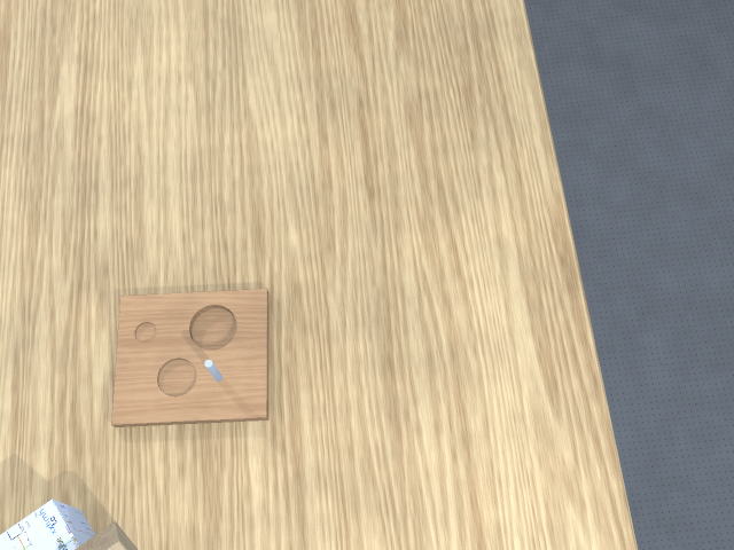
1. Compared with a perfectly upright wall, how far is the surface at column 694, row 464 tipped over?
90 deg
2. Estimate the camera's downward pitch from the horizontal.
68 deg
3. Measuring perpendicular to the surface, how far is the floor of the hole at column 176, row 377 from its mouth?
0.4 cm
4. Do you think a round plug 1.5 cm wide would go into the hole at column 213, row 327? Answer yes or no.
yes
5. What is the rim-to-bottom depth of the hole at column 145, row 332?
0.3 cm
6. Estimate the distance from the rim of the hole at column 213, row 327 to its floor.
0.8 cm
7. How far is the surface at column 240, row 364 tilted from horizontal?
0 deg
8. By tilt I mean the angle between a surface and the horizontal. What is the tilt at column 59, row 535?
0 deg
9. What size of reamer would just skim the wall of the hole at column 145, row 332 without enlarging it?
1.5 cm
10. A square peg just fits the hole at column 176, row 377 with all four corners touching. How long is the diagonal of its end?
2.7 cm
